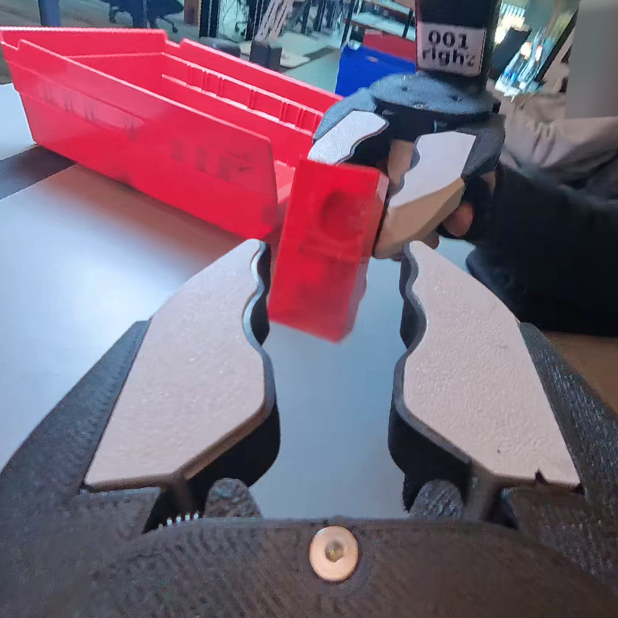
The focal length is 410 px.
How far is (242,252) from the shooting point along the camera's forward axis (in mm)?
118

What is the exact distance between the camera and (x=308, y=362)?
0.936 feet

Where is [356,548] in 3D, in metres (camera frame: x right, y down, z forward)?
(0.006, 0.029, 0.053)

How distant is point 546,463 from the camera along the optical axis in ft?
0.211

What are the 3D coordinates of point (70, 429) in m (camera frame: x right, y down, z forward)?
(-0.039, 0.019, 0.073)

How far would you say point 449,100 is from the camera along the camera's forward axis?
0.216 m

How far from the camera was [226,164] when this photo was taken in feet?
1.090

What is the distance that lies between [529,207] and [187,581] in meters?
0.343

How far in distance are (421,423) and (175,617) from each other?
43 mm

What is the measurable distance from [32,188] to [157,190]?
10.2 centimetres

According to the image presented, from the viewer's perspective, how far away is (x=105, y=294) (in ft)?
0.964

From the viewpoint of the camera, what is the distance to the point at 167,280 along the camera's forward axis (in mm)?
318

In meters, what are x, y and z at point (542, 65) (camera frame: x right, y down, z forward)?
(0.623, -0.654, 0.996)

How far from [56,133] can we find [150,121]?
0.426 ft

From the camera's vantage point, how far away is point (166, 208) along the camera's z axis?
1.282 feet

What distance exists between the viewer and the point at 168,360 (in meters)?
0.085

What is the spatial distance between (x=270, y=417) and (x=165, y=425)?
0.018 metres
